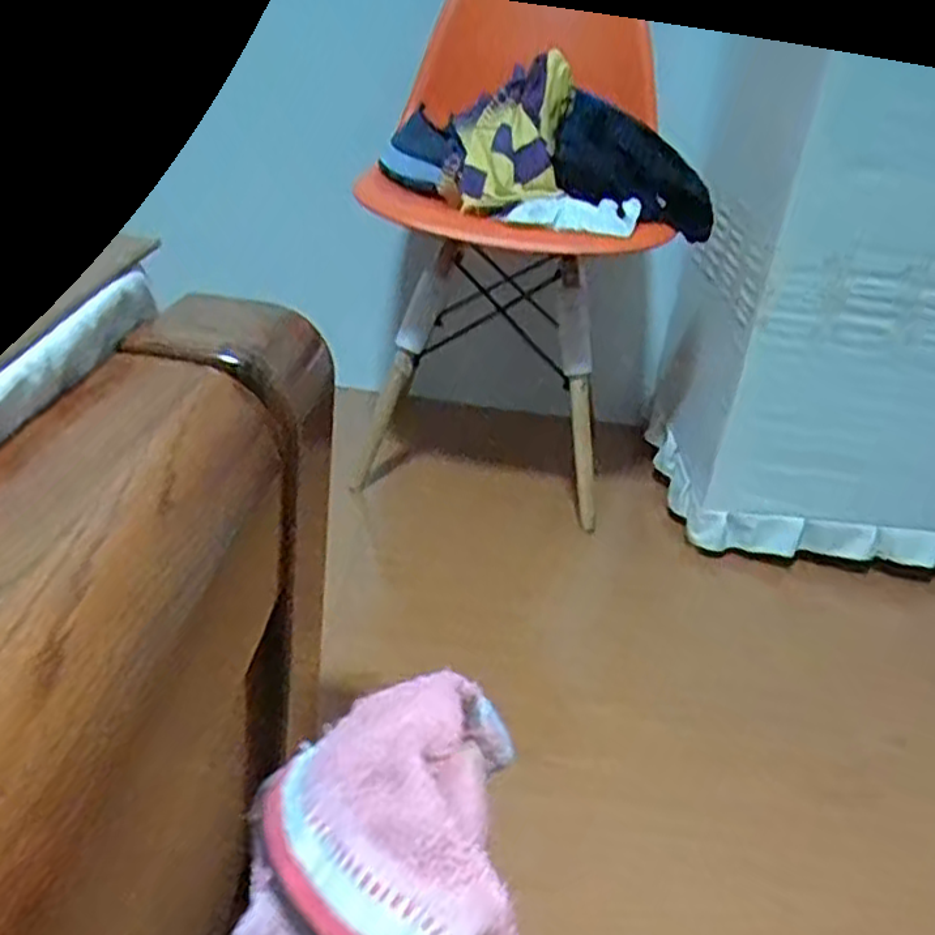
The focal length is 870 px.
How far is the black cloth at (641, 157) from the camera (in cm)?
126.9
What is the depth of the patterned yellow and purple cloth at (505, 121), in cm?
123.7
